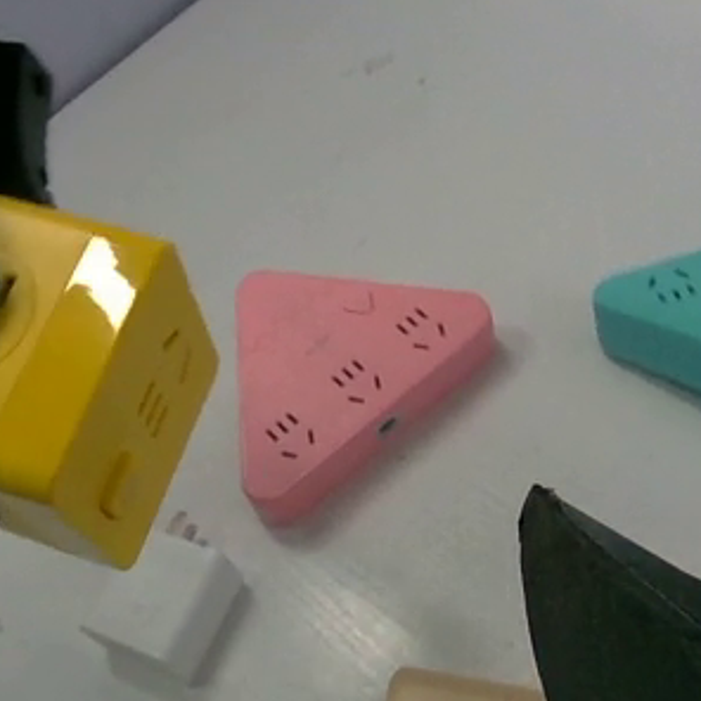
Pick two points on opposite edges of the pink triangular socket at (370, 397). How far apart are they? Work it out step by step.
True span ≈ 10.2 cm
Edges: (238, 397), (444, 397)
Span in the image = 444 − 238 = 206 px
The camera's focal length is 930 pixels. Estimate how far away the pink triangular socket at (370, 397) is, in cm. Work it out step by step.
Distance = focal length × true span ÷ span in the image = 930 × 10.2 ÷ 206 = 46.0 cm
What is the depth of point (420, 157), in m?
0.595
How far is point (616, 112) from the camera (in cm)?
55.7
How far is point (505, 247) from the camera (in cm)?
52.0
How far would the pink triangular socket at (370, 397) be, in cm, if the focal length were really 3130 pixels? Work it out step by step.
Distance = focal length × true span ÷ span in the image = 3130 × 10.2 ÷ 206 = 155.0 cm
